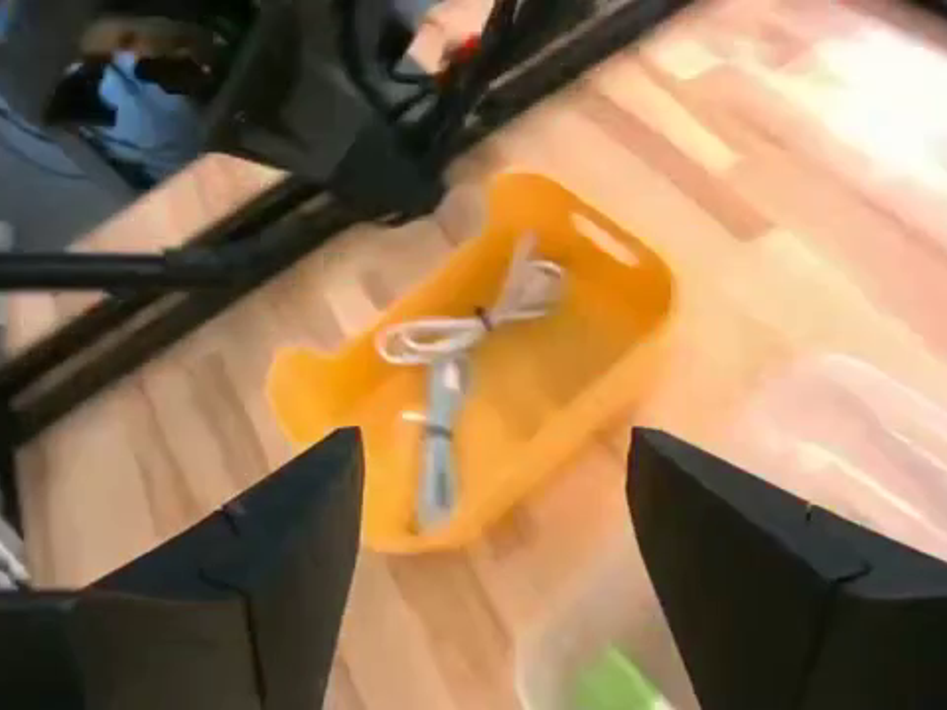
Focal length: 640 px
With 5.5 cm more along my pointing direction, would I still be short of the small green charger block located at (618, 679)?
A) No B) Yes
B)
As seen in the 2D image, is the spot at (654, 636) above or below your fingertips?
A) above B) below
B)
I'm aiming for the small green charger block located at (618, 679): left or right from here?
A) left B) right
B)
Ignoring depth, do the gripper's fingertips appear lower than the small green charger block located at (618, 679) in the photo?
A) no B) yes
A)
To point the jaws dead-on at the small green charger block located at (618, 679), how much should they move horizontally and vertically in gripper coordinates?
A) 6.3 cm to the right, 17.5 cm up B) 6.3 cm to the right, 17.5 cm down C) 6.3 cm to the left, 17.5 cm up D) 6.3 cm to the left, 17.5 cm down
B)
